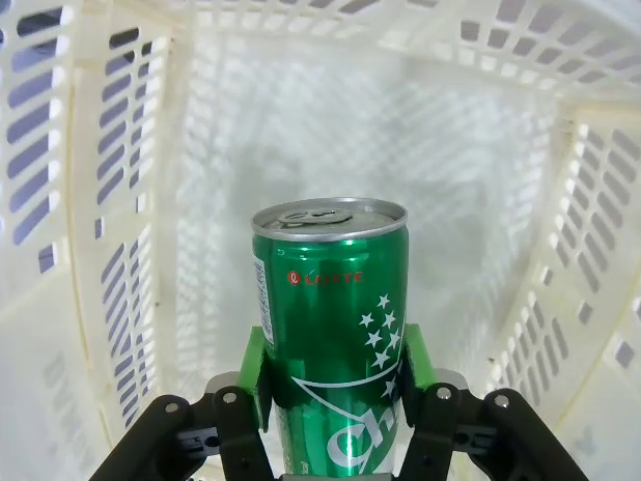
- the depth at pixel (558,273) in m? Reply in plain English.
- The camera's distance to pixel (558,273) comes out to 0.182 meters.
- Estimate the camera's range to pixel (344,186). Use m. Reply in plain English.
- The camera's distance to pixel (344,186) comes out to 0.207 meters.
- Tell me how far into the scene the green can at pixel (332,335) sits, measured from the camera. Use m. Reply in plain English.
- Seen from the camera, the green can at pixel (332,335) lies at a depth of 0.110 meters.
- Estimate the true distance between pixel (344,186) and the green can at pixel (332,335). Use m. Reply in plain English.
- Measured in 3D, the distance from pixel (344,186) to the green can at pixel (332,335) is 0.113 meters.
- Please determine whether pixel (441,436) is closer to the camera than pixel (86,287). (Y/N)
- Y
